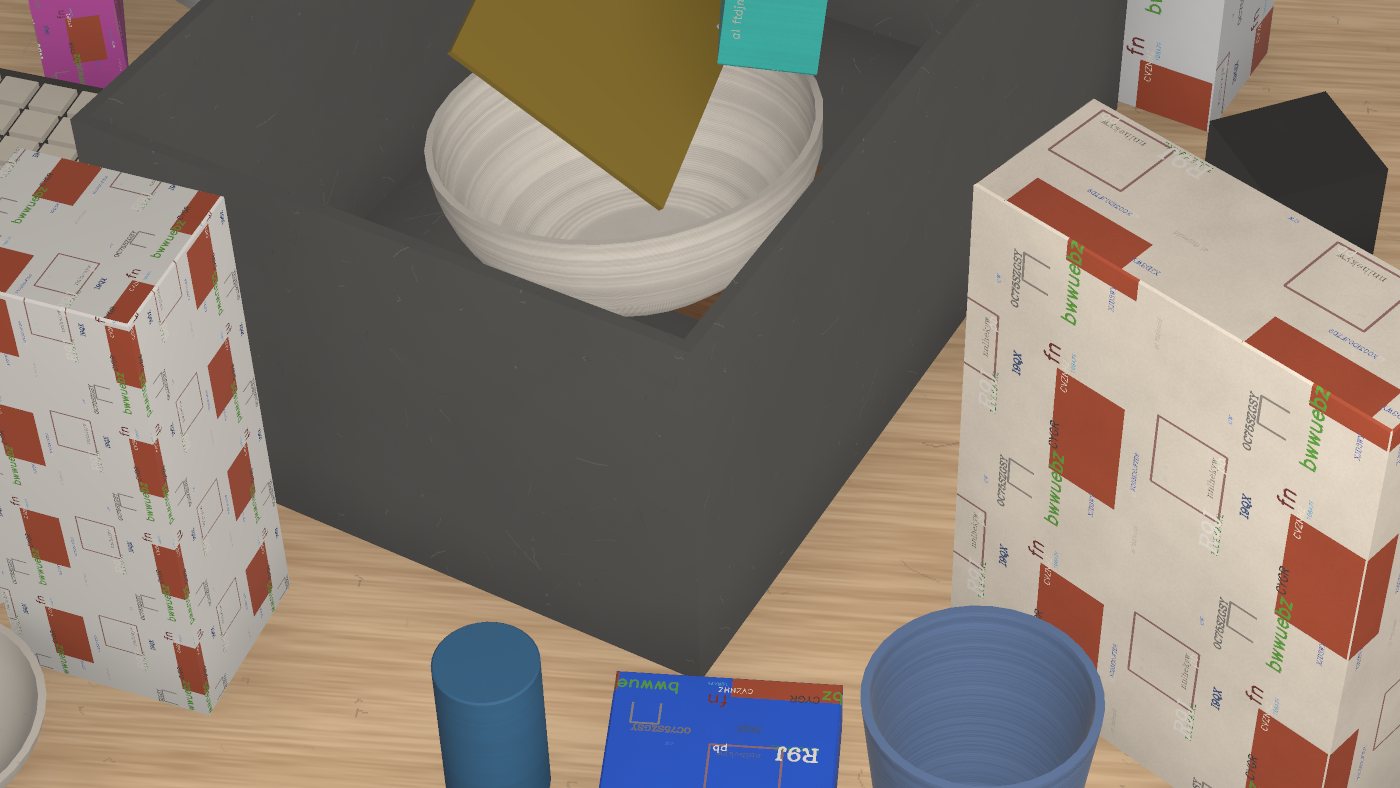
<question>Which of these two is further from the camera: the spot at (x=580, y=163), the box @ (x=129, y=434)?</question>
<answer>spot at (x=580, y=163)</answer>
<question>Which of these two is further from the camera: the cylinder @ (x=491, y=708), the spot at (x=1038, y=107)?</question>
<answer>spot at (x=1038, y=107)</answer>
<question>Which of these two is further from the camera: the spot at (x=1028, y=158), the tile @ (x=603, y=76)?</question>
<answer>tile @ (x=603, y=76)</answer>
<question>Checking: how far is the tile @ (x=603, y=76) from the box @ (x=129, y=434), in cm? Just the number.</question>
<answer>26.1</answer>
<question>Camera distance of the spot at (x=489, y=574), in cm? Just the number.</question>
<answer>117.4</answer>
